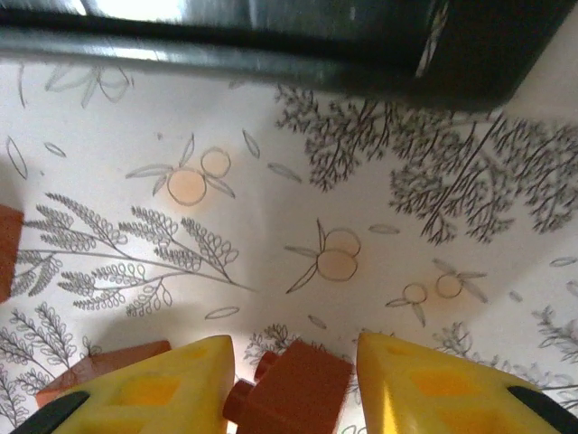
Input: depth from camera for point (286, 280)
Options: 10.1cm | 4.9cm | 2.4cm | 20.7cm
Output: 10.1cm
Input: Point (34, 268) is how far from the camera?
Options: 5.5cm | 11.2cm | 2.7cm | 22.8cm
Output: 11.2cm
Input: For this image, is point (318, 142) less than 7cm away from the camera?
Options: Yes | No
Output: No
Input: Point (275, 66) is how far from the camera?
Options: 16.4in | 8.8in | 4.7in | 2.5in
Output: 2.5in
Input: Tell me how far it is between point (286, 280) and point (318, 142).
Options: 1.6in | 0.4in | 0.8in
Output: 1.6in
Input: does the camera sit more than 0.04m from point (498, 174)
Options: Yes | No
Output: Yes
